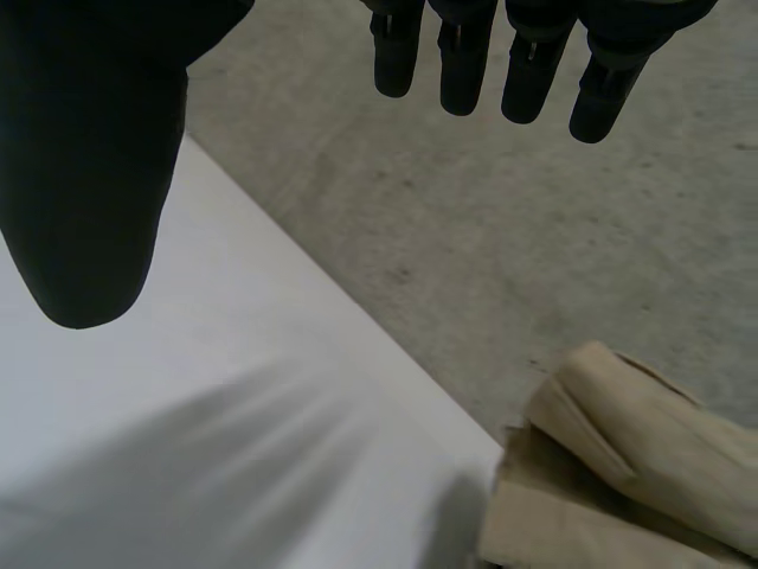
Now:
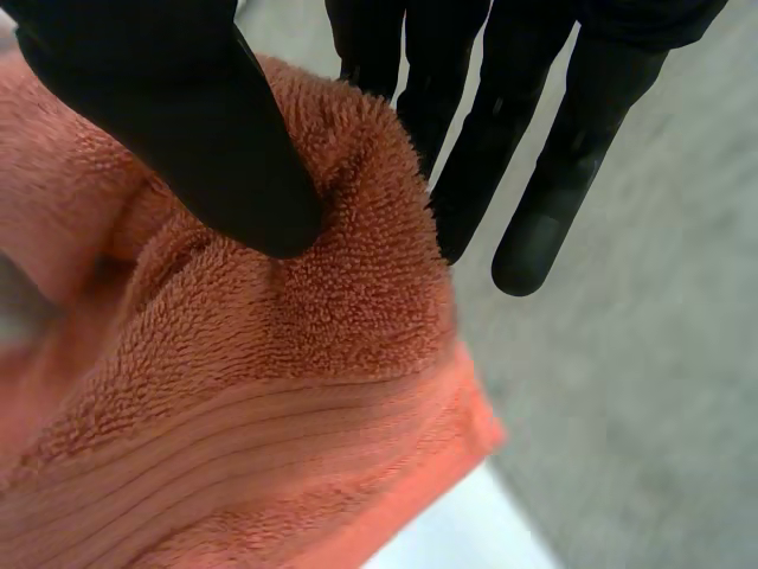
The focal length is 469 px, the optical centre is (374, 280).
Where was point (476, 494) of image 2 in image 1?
[385, 374]
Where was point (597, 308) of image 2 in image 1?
[471, 192]
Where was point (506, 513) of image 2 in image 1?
[417, 391]
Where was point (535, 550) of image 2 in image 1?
[450, 420]
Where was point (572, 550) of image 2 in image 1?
[485, 423]
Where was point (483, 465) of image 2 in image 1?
[390, 355]
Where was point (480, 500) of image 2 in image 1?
[389, 377]
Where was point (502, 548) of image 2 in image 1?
[416, 413]
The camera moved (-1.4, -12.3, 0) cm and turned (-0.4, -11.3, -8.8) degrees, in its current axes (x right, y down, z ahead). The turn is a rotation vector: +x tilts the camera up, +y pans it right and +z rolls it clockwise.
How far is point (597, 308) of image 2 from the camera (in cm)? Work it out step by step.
In image 1: (471, 192)
Lens distortion: small
Without the rotation = (471, 192) rotated by (0.4, 11.3, 8.8) degrees = (587, 207)
Disparity in y = 207 − 308 = -101 px
Pixels from centre = 207 − 280 = -73 px
Depth = (focal length × move down − pixels from centre × move ahead) ÷ disparity = (469 × (-12.3) − (-73) × 0) ÷ (-101) = (-5768.7 − 0) ÷ (-101) = -5768.7 ÷ (-101) = 57.1 cm
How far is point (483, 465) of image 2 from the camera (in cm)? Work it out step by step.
In image 1: (390, 355)
Lens distortion: small
Without the rotation = (390, 355) rotated by (0.4, 11.3, 8.8) degrees = (472, 362)
Disparity in y = 362 − 465 = -103 px
Pixels from centre = 362 − 280 = 82 px
Depth = (focal length × move down − pixels from centre × move ahead) ÷ disparity = (469 × (-12.3) − 82 × 0) ÷ (-103) = (-5768.7 − 0) ÷ (-103) = -5768.7 ÷ (-103) = 56.0 cm
